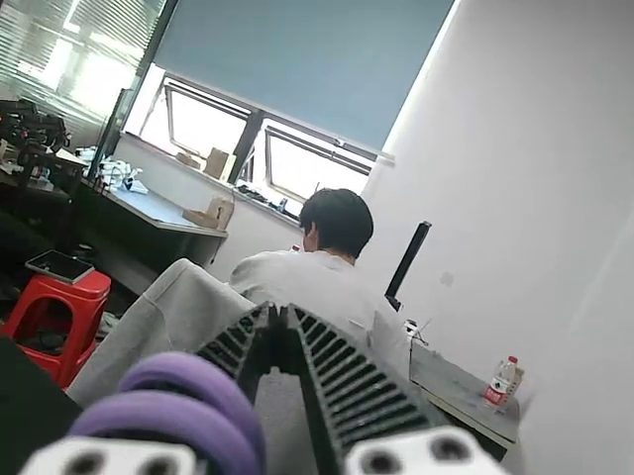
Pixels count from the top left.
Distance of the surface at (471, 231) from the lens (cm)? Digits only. 206.9
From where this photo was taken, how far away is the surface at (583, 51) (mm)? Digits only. 1970
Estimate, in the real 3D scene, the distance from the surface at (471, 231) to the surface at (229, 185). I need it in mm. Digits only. 1440
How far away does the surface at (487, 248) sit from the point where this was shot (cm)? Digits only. 202.6
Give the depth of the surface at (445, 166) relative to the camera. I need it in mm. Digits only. 2161
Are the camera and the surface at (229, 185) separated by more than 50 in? Yes
